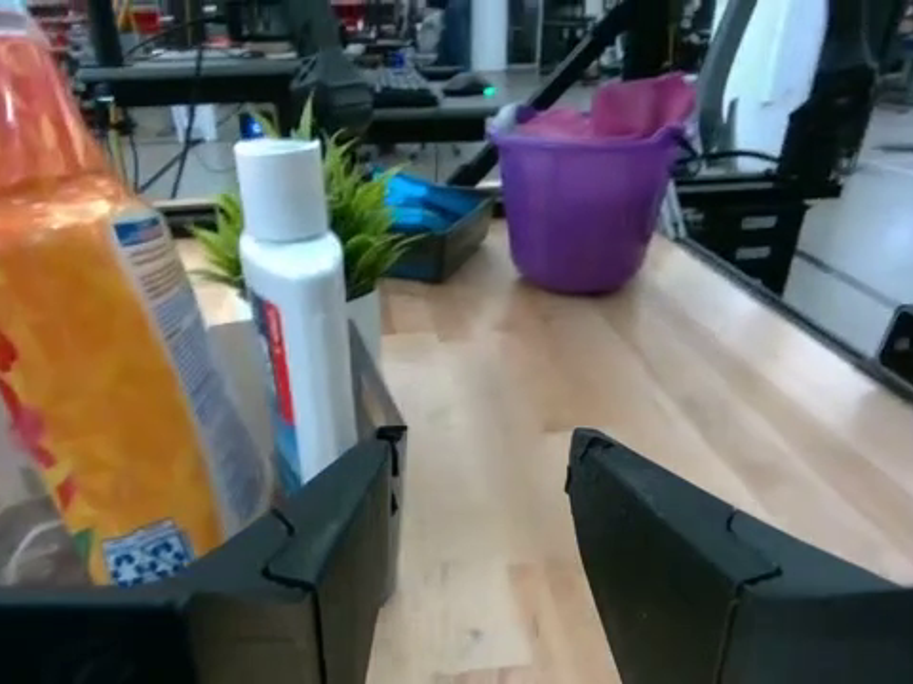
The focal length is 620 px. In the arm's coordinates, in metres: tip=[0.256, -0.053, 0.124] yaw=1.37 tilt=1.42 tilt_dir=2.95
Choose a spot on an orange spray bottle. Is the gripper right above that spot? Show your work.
Orange spray bottle: pixel (63, 361)
Going straight down, the gripper lands: below the picture
Gap right in the picture ≈ -0.125 m
Gap up in the picture ≈ 0.079 m
Picture right, in the arm's axes = (cos(yaw), sin(yaw)) = (cos(1.37), sin(1.37)) = (0.199, 0.980)
Picture up, in the arm's axes = (-sin(yaw), cos(yaw)) = (-0.980, 0.199)
Move = gap right * picture right + gap up * picture up = -0.125 * (0.199, 0.980) + 0.079 * (-0.980, 0.199) = (-0.102, -0.107) m
Target = tip + move = (0.256, -0.053) + (-0.102, -0.107) = (0.154, -0.160) m
Distance to move = sqrt((-0.102)^2 + (-0.107)^2) = 0.148 m
Lined up (within 0.02 m)? 0.148 >= 0.02, so no
